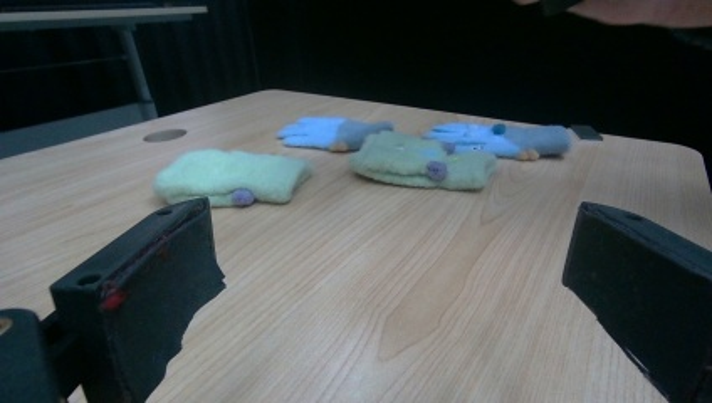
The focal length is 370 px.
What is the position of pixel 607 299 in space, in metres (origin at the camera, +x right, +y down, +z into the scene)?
(0.053, 0.021, 0.077)

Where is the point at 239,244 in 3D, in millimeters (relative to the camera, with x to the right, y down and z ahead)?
(-75, 27, 234)

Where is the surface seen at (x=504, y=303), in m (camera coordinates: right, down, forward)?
(0.074, 0.051, 0.182)

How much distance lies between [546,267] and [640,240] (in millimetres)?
148

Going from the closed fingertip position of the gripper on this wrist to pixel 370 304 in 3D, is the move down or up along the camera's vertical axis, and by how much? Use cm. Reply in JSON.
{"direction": "down", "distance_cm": 4.5}

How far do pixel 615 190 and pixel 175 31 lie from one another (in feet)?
6.820

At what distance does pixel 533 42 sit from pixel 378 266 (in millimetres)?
516

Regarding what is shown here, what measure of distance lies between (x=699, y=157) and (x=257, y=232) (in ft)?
1.300

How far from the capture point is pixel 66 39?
4.397 ft

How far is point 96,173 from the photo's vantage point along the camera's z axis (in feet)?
1.139

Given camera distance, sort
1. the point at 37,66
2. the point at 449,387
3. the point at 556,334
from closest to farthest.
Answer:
the point at 449,387 → the point at 556,334 → the point at 37,66

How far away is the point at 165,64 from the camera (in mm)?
1888

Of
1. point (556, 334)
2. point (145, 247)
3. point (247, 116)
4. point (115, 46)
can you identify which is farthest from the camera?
point (115, 46)

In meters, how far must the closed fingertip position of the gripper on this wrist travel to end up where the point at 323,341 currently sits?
0.080

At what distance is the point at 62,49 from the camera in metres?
1.342

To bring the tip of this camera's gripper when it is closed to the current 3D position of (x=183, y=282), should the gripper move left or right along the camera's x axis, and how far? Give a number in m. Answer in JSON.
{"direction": "left", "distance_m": 0.047}

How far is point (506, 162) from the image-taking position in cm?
33.6

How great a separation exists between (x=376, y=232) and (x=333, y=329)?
85mm

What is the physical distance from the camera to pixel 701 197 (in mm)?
268

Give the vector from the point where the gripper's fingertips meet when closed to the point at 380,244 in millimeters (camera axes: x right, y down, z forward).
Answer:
(6, 19, 116)

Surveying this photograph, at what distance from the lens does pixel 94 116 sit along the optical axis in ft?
4.666

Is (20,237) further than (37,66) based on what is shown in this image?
No

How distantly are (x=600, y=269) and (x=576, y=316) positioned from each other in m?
0.114

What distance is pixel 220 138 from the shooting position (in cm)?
42.4

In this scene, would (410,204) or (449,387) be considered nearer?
(449,387)

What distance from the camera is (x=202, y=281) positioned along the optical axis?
0.089m

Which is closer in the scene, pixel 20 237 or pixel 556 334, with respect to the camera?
pixel 556 334
